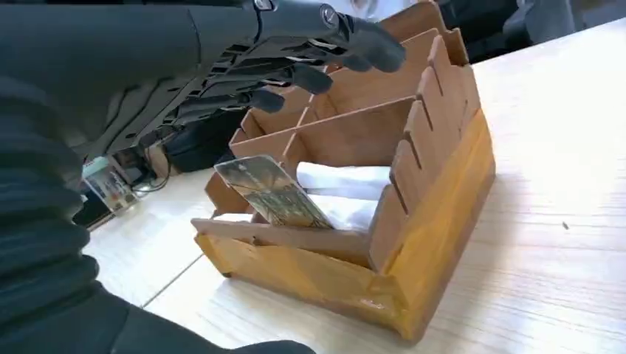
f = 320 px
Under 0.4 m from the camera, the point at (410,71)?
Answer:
yes
